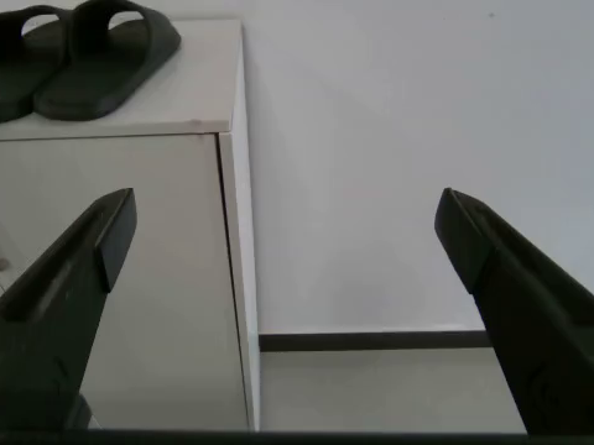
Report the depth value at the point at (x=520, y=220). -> 804 mm
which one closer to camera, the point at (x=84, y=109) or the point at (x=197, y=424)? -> The point at (x=84, y=109)
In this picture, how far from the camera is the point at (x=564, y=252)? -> 884 mm
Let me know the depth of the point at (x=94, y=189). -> 345 mm
